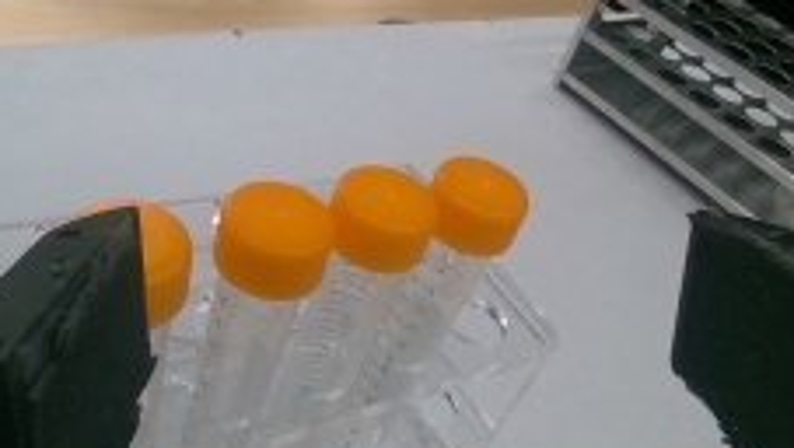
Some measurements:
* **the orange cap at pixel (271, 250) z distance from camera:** 12.9 cm
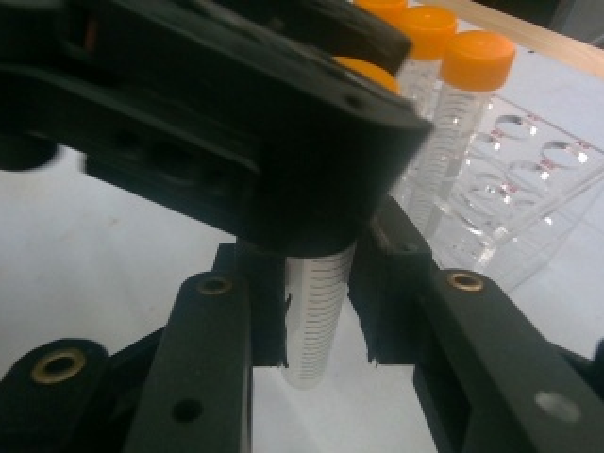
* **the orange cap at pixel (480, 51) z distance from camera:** 12.5 cm
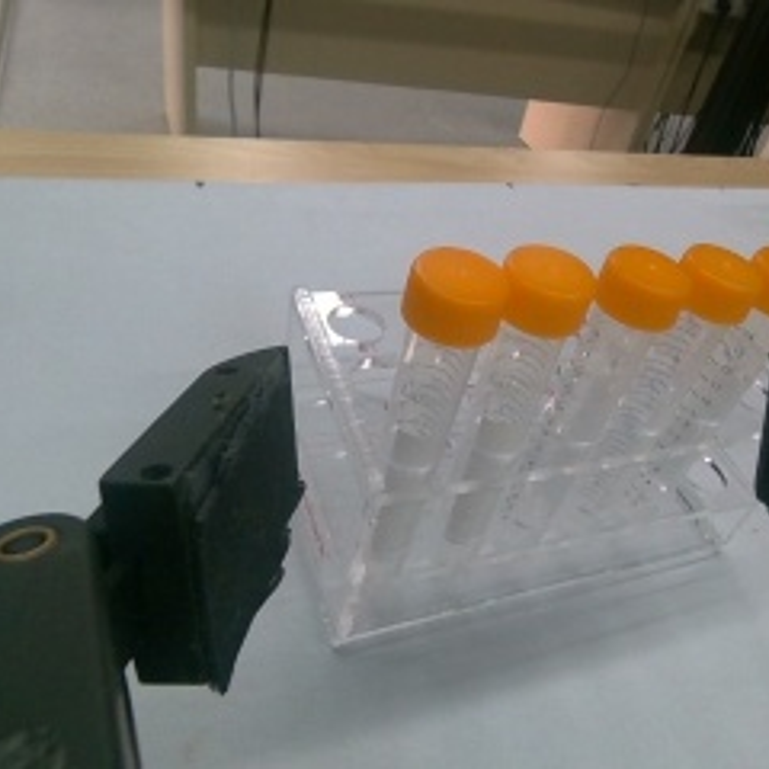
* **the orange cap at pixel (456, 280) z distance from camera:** 13.9 cm
